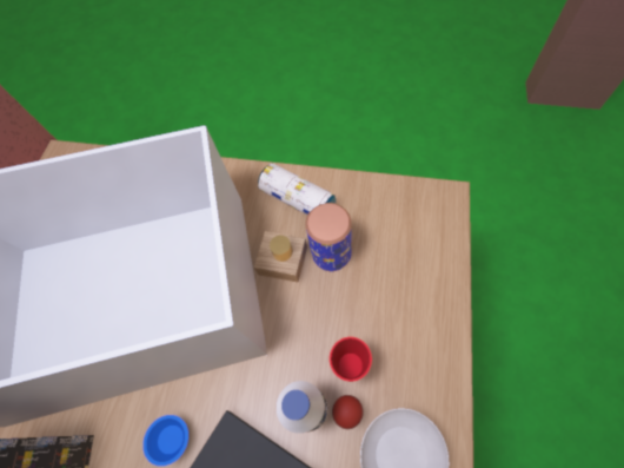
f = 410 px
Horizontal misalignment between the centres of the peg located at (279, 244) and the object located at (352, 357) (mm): 198
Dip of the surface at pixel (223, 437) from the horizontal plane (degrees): 0
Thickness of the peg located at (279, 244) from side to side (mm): 32
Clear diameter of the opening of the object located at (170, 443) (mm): 51
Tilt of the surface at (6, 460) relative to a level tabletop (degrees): 90
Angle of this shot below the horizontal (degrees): 65
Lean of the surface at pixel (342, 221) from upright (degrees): 88
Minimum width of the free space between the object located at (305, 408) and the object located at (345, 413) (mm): 6
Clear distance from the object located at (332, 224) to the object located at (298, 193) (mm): 20
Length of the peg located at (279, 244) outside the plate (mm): 30
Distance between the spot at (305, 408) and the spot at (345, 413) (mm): 122
